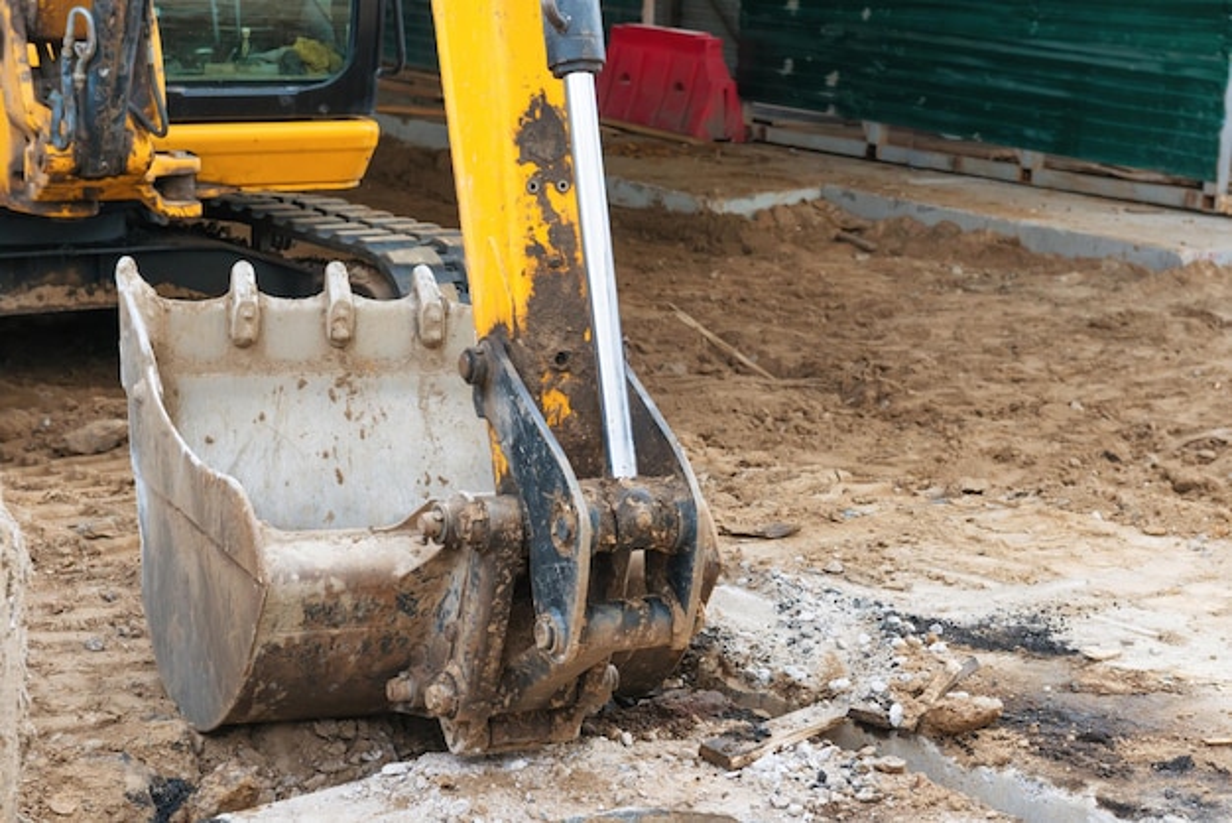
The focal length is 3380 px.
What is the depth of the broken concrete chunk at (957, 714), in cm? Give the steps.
Endpoints: (920, 721), (1003, 706)
Physical span ~ 18.6 cm
Span in the image = sqrt((1003 - 920)**2 + (721 - 706)**2) = 84 px
Distance = focal length * physical span / span in the image = 3380 * 18.6 / 84 = 748.4 cm
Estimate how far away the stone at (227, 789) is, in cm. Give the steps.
Endpoints: (194, 796), (261, 777)
Physical span ~ 14.4 cm
Span in the image = sqrt((261 - 194)**2 + (796 - 777)**2) = 70 px
Distance = focal length * physical span / span in the image = 3380 * 14.4 / 70 = 695.3 cm
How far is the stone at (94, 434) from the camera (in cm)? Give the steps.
Endpoints: (61, 443), (127, 431)
Physical span ~ 23.4 cm
Span in the image = sqrt((127 - 61)**2 + (443 - 431)**2) = 67 px
Distance = focal length * physical span / span in the image = 3380 * 23.4 / 67 = 1180.5 cm
